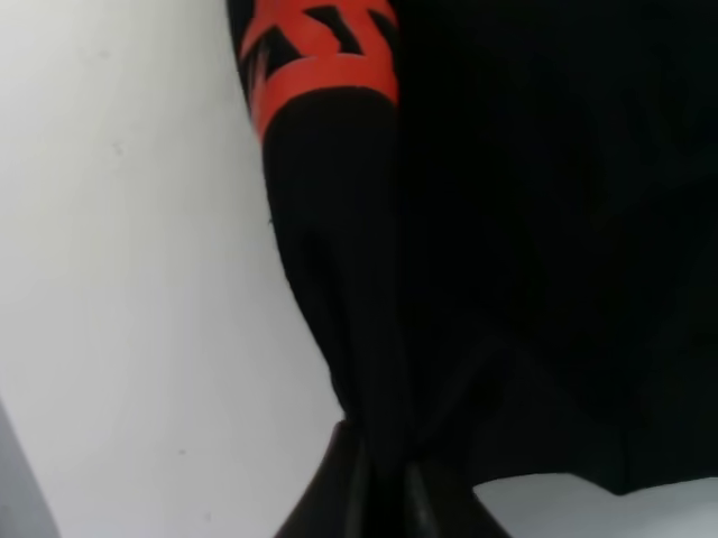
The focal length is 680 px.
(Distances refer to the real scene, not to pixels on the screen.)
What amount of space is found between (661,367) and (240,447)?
145 mm

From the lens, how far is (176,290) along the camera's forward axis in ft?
0.784

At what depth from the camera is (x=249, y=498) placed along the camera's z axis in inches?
9.70

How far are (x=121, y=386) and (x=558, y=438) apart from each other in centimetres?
15.5

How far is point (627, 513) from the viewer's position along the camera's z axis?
236 millimetres

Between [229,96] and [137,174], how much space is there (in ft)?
0.139

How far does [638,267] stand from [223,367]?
142 millimetres

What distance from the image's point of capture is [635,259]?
21.8 cm

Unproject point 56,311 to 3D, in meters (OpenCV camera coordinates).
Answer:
(-0.110, 0.015, 0.249)

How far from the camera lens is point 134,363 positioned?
24.8 cm

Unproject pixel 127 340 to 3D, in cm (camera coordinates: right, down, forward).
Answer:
(-8.4, 2.5, 24.6)

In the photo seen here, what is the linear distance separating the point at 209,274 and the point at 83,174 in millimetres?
55

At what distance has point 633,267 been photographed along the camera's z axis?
218 mm

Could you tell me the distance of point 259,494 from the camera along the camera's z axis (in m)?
0.245

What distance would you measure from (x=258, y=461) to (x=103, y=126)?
0.418 feet

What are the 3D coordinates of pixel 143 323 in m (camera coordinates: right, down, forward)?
(-0.078, 0.019, 0.244)

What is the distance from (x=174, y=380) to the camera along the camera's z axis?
9.66 inches

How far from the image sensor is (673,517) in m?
0.233
